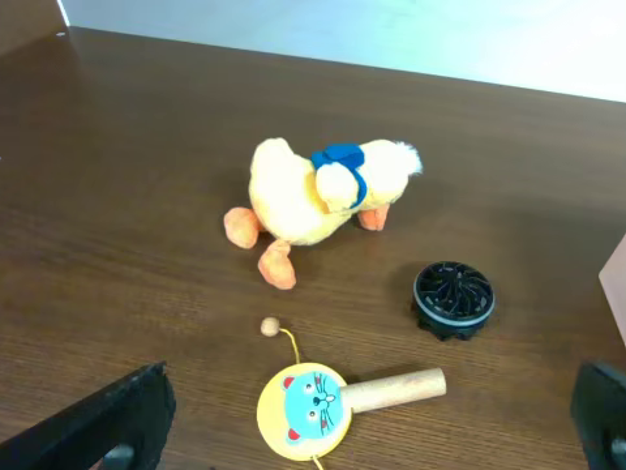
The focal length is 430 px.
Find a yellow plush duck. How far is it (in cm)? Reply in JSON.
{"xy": [309, 193], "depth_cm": 28.0}
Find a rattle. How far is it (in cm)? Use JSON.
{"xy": [309, 402], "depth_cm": 22.1}
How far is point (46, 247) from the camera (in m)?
0.302
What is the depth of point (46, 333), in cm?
25.2
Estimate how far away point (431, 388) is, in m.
0.231
